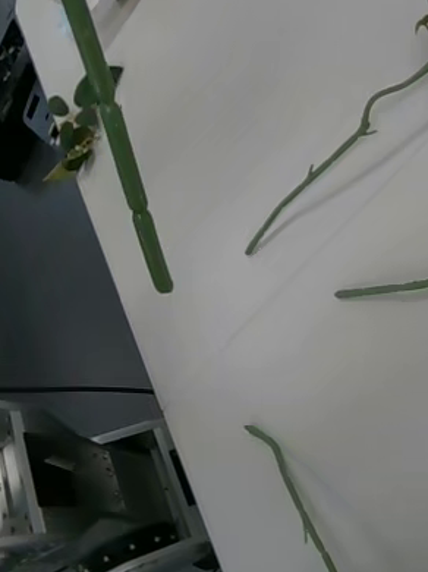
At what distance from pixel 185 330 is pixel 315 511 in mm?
221

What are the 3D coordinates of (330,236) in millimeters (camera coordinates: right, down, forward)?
(98, -42, 483)

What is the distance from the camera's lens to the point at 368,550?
0.426 m

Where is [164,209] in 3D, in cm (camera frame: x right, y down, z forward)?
(-5.5, -8.8, 65.3)

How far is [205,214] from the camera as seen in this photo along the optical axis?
1.971 feet

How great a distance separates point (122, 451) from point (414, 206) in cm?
54.6

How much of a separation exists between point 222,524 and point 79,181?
19.36 inches

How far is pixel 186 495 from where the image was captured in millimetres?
820

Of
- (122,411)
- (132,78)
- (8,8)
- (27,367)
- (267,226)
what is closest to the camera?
(267,226)

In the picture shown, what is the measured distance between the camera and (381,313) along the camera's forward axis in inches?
17.29

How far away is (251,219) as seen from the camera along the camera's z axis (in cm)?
55.1

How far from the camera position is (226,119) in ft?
1.957

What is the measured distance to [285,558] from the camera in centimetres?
47.8

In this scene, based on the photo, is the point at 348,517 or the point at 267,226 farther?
the point at 267,226

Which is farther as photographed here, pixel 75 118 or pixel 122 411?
pixel 122 411

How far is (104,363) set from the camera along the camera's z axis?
1952mm

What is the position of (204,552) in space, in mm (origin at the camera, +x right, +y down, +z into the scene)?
(-12, 354, 787)

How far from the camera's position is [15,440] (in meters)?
0.622

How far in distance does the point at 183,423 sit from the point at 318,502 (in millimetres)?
171

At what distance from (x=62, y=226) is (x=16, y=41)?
3.135ft

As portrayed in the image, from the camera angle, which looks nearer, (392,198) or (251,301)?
(392,198)

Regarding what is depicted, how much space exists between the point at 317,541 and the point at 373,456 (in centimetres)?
8.4

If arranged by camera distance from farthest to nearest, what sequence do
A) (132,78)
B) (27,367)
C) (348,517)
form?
(27,367)
(132,78)
(348,517)
